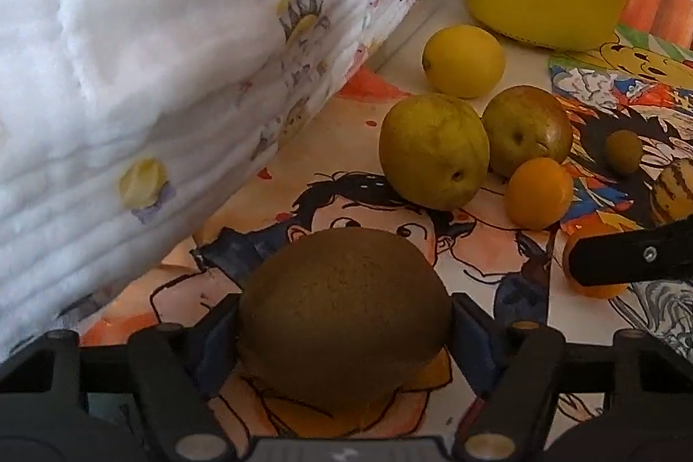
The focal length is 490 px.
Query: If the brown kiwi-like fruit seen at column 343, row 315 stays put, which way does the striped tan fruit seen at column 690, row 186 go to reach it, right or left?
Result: Left
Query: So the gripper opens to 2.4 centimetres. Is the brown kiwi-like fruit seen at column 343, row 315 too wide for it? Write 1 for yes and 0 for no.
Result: 1
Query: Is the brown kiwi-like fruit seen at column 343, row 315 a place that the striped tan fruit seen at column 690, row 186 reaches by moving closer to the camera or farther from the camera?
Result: Closer
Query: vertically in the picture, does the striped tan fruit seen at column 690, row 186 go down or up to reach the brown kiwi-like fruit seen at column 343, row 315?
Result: Down
